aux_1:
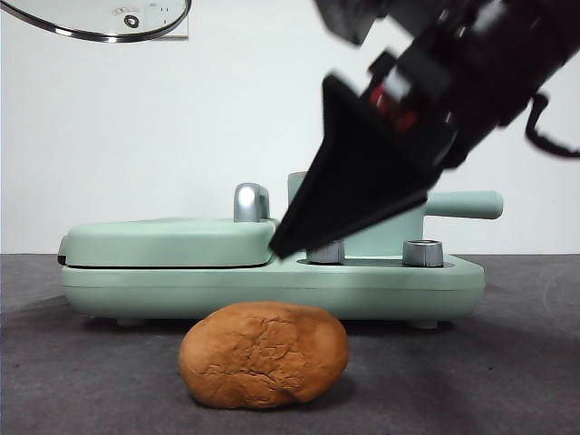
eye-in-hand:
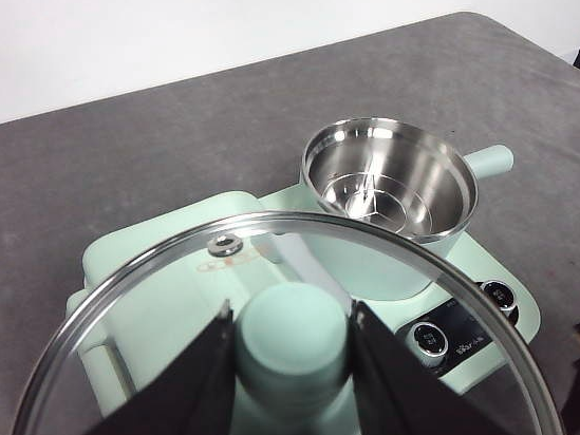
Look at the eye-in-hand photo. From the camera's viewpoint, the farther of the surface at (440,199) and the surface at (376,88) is the surface at (376,88).
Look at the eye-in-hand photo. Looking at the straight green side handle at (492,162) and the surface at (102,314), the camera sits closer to the surface at (102,314).
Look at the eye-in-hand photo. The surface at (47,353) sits 15 centimetres from the camera.
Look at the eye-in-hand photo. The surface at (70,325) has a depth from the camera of 16 centimetres.
